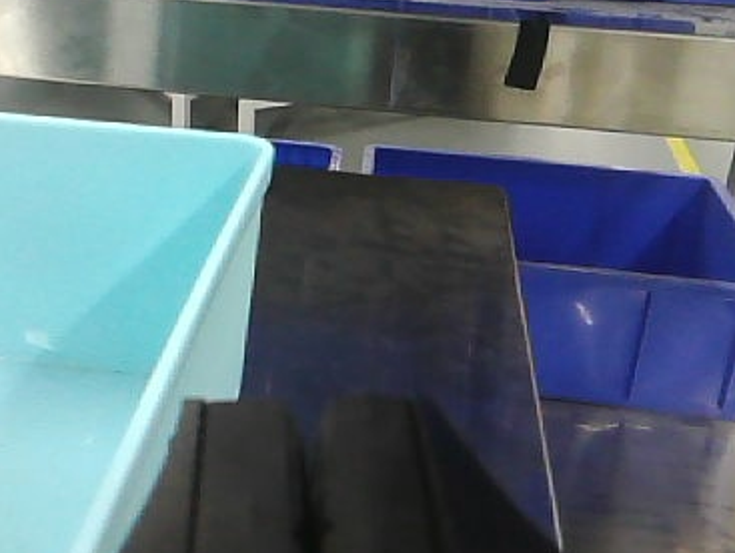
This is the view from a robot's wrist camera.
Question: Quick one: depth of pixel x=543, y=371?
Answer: Looks like 43.9in.

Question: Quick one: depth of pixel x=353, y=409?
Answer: Looks like 4.2in.

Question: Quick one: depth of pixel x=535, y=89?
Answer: Looks like 21.7in.

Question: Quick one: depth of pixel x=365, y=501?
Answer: Looks like 3.6in.

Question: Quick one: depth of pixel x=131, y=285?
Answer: Looks like 14.5in.

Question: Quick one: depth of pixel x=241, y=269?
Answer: Looks like 11.9in.

